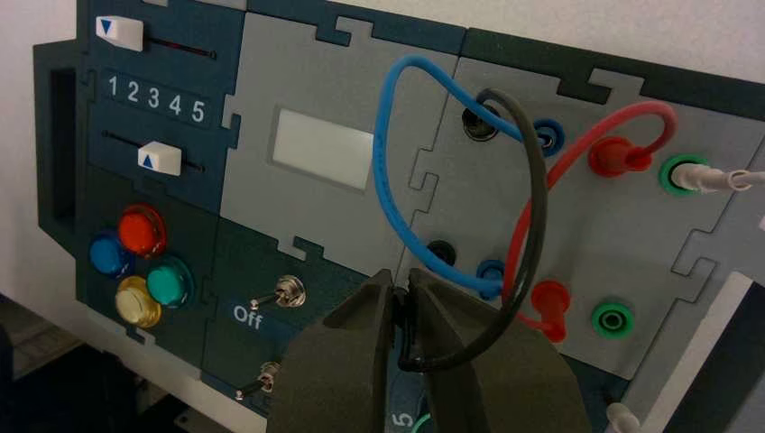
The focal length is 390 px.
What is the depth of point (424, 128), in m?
0.153
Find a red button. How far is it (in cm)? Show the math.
Position in the image: (142, 225)
Endpoints: (142, 204), (142, 256)
Apparent size = 256 - 204 = 52 px
Real size ≈ 2.9 cm
Depth = focal length · real size / apparent size = 390 · 2.9 / 52 = 21.8 cm
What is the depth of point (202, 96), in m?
0.187
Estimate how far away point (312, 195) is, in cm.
17.7
